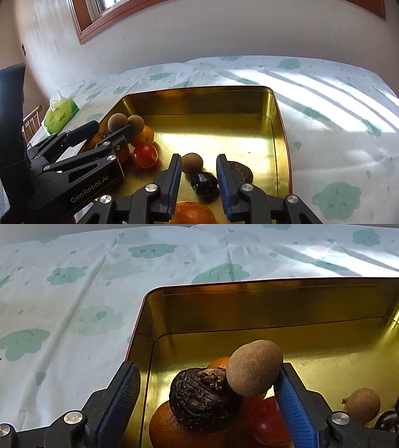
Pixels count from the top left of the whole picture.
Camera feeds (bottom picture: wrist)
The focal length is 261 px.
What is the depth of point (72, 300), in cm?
26.6
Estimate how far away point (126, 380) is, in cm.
10.1
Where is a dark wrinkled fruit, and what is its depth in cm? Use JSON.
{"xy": [205, 405], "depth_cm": 11.0}
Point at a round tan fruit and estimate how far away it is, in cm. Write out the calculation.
Location: (255, 368)
Edge pixels: (236, 393), (271, 341)
Size in pixels = √((271 − 236)² + (393 − 341)²) = 63 px
True size ≈ 2.7 cm
Depth = focal length × true size ÷ size in pixels = 261 × 2.7 ÷ 63 = 11.2 cm
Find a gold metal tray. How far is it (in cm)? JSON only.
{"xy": [289, 304], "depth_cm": 20.3}
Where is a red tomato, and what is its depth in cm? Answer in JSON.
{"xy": [270, 422], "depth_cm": 12.7}
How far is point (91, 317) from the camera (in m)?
0.242
